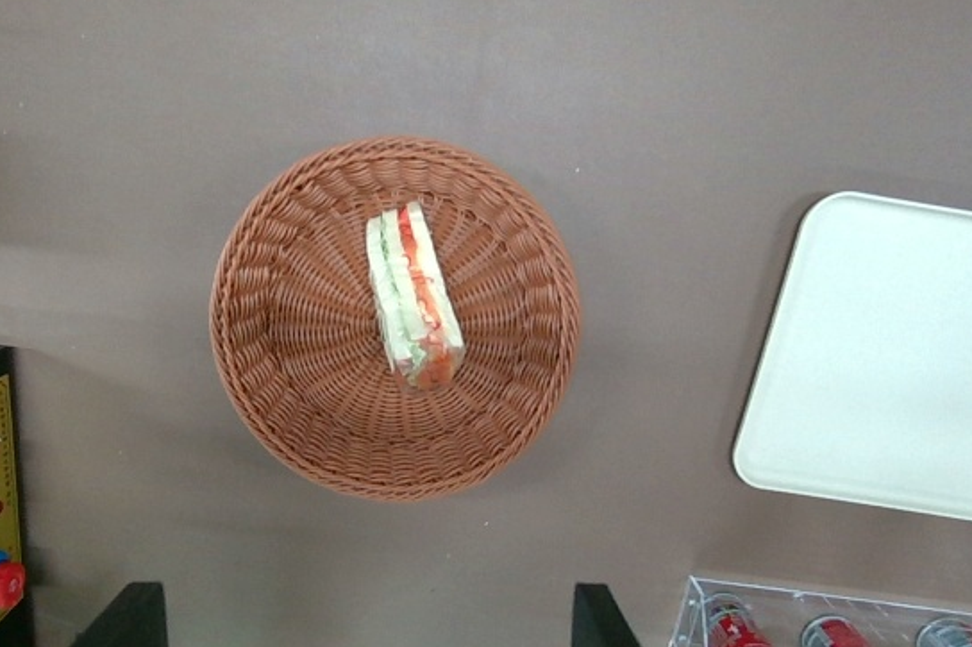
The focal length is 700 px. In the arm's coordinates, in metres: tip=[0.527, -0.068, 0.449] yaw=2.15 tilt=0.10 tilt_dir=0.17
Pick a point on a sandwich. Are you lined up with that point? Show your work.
Sandwich: at (415, 294)
Going straight down, the gripper lands at: (424, 329)
Gap right in the picture ≈ -0.007 m
Gap up in the picture ≈ 0.021 m
Picture right, in the arm's axes = (cos(yaw), sin(yaw)) = (cos(2.15), sin(2.15)) = (-0.547, 0.837)
Picture up, in the arm's axes = (-sin(yaw), cos(yaw)) = (-0.837, -0.547)
Move = gap right × picture right + gap up × picture up = -0.007 × (-0.547, 0.837) + 0.021 × (-0.837, -0.547) = (-0.014, -0.017) m
Goal = tip + move = (0.527, -0.068) + (-0.014, -0.017) = (0.513, -0.085) m
Distance to move = √((-0.014)² + (-0.017)²) = 0.022 m
Lined up (within 0.02 m)? 0.022 ≥ 0.02, so no
